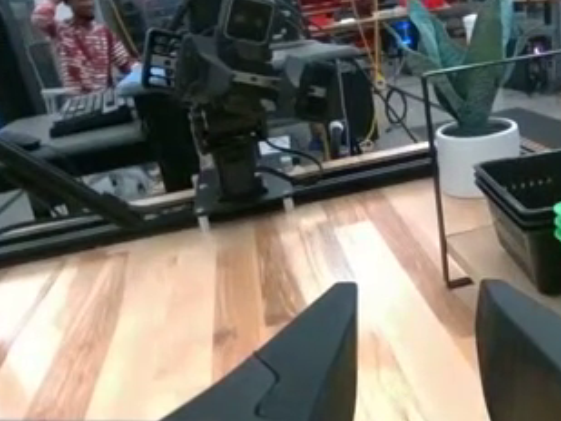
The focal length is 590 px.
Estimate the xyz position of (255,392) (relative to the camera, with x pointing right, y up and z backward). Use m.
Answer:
(-0.003, -0.020, -0.065)

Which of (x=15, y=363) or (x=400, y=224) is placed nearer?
(x=15, y=363)

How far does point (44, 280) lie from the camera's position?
68.9 cm

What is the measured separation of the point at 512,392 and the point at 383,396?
0.299 metres

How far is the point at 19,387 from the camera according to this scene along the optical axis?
1.563ft

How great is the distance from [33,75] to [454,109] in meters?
1.729

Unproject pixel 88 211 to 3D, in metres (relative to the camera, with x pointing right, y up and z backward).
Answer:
(-0.257, -0.001, -0.837)

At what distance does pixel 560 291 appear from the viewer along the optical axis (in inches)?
13.67

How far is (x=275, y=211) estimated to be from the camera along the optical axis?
0.742m

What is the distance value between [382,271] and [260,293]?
0.112 meters

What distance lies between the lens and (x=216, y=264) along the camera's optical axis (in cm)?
62.6

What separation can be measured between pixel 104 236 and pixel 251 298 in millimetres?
317

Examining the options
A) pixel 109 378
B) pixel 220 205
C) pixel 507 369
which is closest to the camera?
pixel 507 369

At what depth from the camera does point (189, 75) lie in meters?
0.551

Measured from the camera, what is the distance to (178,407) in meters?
0.063

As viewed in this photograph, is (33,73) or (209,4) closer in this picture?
(209,4)

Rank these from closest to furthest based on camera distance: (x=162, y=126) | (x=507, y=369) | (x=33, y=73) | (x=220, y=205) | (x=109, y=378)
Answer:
(x=507, y=369) < (x=109, y=378) < (x=220, y=205) < (x=162, y=126) < (x=33, y=73)

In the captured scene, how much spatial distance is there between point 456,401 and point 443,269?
156 mm

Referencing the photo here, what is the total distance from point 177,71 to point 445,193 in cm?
33.7

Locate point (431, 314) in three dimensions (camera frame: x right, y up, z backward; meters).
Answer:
(0.117, -0.081, -0.445)

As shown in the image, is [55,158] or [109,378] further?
[55,158]

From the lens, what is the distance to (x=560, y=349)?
0.242 ft

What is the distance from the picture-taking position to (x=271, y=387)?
0.067 meters
